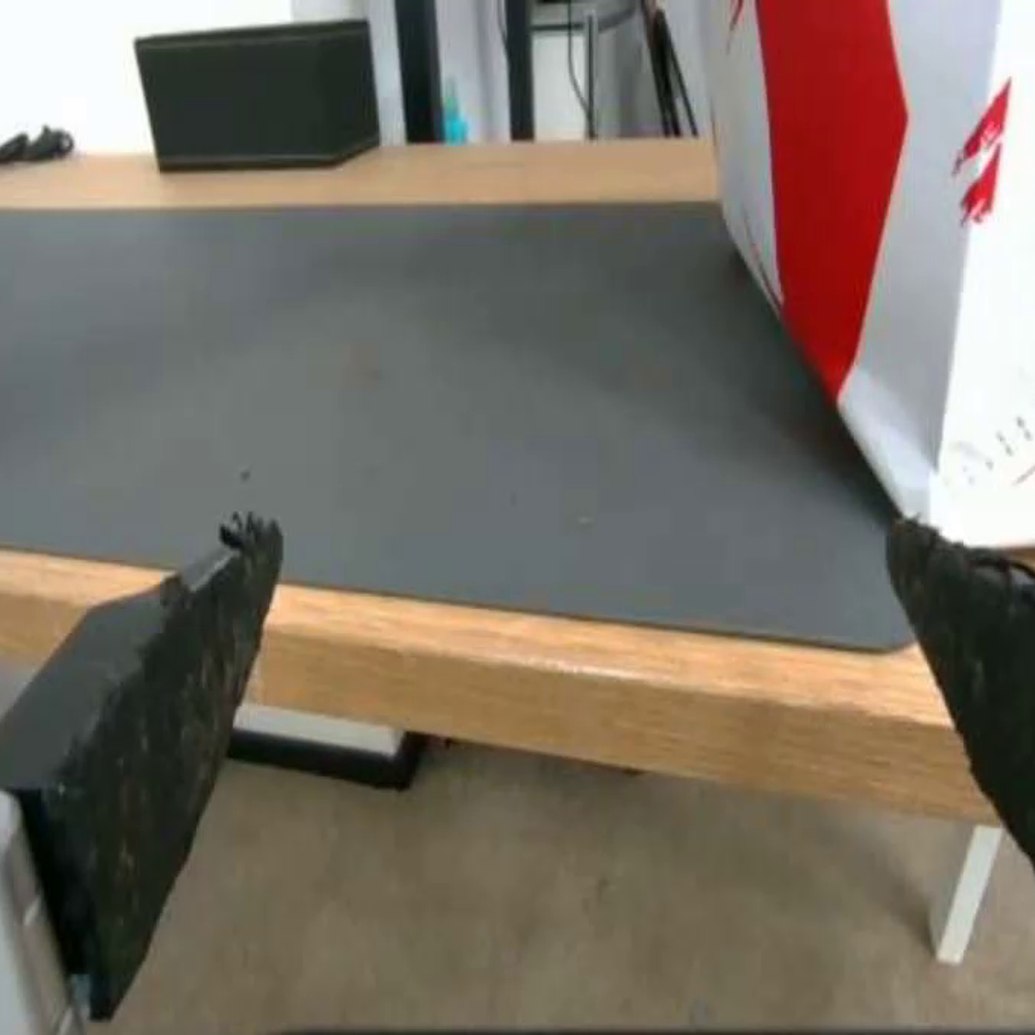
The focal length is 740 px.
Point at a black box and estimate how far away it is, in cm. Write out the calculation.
Location: (259, 96)
Endpoints: (148, 108), (374, 89)
Span in the image = sqrt((374 - 148)**2 + (108 - 89)**2) = 227 px
True span ~ 22.8 cm
Distance from the camera = focal length * true span / span in the image = 740 * 22.8 / 227 = 74.3 cm
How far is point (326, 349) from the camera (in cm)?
37.9
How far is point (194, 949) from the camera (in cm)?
112.1
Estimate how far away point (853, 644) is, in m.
0.210
